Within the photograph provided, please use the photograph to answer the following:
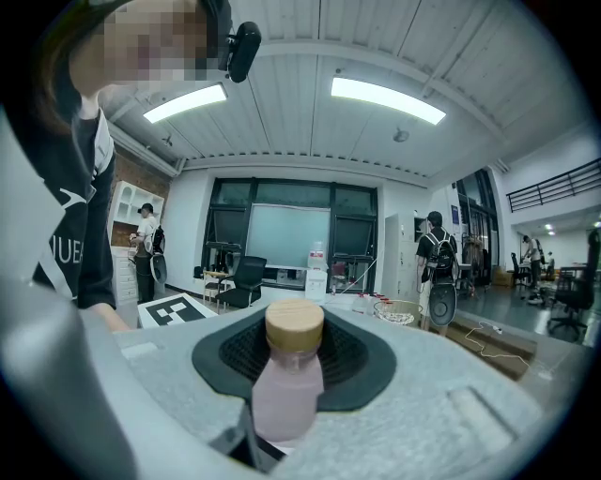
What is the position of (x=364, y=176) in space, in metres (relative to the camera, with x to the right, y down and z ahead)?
(1.267, -1.136, 2.449)

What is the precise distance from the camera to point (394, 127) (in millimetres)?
1422

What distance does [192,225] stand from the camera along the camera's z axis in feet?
8.13

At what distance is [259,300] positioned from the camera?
233.7cm

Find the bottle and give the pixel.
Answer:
(287, 384)

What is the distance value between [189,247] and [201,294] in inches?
38.52

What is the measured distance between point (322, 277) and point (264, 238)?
139.5 centimetres

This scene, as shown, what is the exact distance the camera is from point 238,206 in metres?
2.79

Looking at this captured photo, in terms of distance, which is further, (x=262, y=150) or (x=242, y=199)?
(x=242, y=199)

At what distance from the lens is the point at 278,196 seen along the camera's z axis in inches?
113.73

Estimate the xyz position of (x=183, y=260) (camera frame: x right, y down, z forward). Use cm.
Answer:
(-233.2, 49.1, 240.6)

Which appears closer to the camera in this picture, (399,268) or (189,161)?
(399,268)

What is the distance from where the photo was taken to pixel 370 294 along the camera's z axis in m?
2.45

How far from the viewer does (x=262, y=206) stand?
112.03 inches

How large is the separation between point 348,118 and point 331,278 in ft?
8.64

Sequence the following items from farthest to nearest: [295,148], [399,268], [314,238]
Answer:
[314,238] > [295,148] > [399,268]

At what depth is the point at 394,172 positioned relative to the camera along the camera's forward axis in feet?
7.87

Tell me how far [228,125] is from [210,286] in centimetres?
255.7
